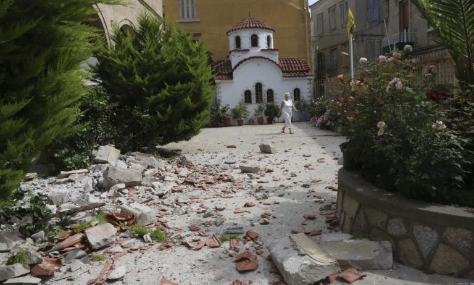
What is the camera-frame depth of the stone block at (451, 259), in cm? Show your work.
Edge pixels: (434, 253), (468, 266)
Real size parallel to the image plane: about 33.0 cm
Size in the image = sqrt((468 - 434)^2 + (266 - 253)^2) = 36 px
Focal length: about 400 px
Distance = focal length * real size / size in the image = 400 * 33.0 / 36 = 366.7 cm
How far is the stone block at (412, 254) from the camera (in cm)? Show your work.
Edge pixels: (404, 238), (417, 267)
Real size parallel to the image plane: about 30.5 cm
Size in the image = sqrt((417 - 404)^2 + (267 - 238)^2) = 32 px
Distance = focal length * real size / size in the image = 400 * 30.5 / 32 = 381.2 cm
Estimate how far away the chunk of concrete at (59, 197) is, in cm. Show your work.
Edge pixels: (47, 197), (69, 197)
Real size parallel to the image plane: about 34.9 cm
Size in the image = 69 - 47 = 22 px
Distance = focal length * real size / size in the image = 400 * 34.9 / 22 = 634.5 cm
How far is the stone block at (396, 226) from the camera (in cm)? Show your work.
Edge pixels: (386, 229), (406, 229)
Real size parallel to the image plane: about 18.9 cm
Size in the image = 406 - 386 = 20 px
Distance = focal length * real size / size in the image = 400 * 18.9 / 20 = 378.0 cm
